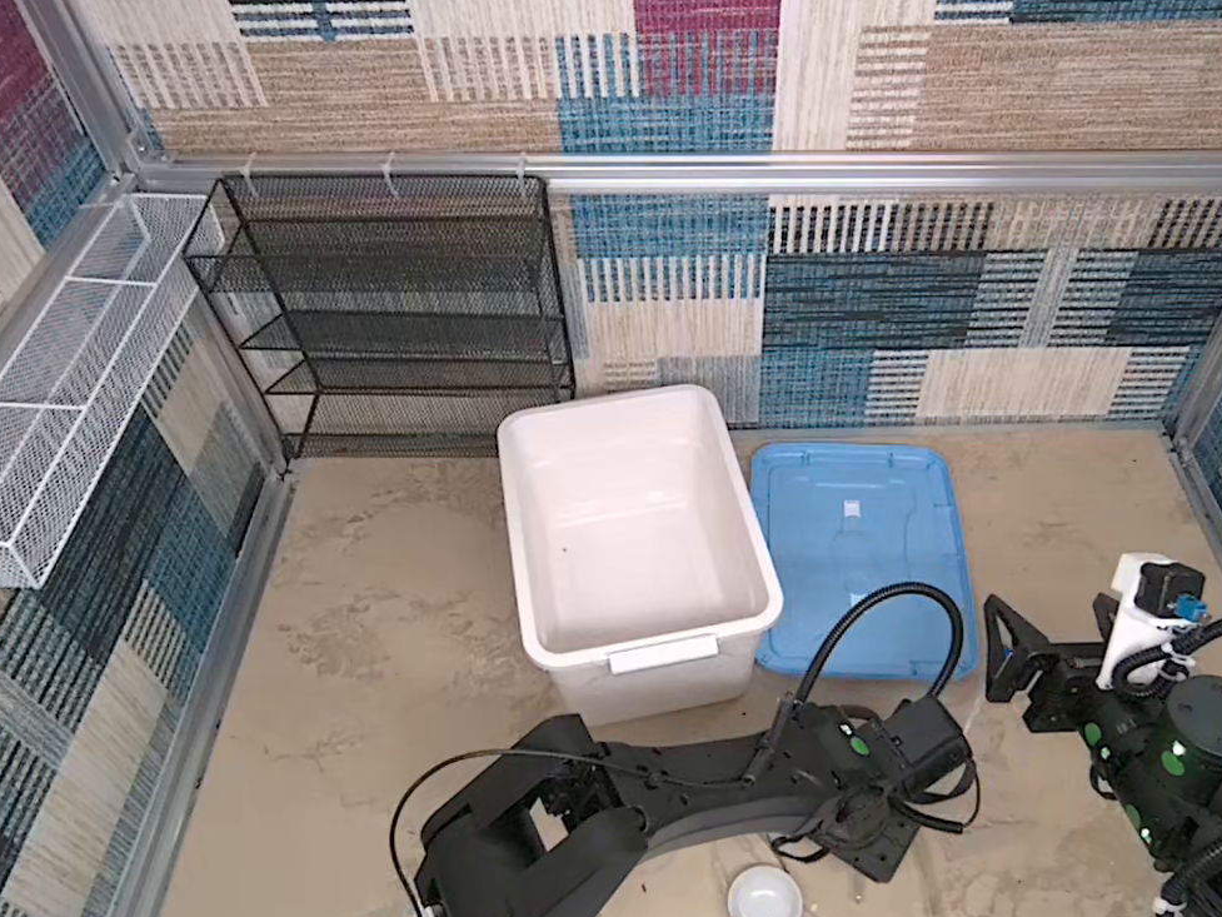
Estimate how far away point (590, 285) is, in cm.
110.8
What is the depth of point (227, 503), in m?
1.152
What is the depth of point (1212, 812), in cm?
54.5
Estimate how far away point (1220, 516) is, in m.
1.209
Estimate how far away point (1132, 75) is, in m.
0.931
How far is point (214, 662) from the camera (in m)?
1.073
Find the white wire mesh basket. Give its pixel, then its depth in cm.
(118, 290), 89.7 cm
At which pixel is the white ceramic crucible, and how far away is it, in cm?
(764, 902), 84.4 cm
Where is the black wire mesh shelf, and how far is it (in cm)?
(370, 315), 112.3 cm
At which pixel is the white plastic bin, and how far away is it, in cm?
(646, 587), 107.0 cm
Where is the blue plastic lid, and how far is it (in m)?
(831, 526), 1.139 m
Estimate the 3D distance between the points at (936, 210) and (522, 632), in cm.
64.4
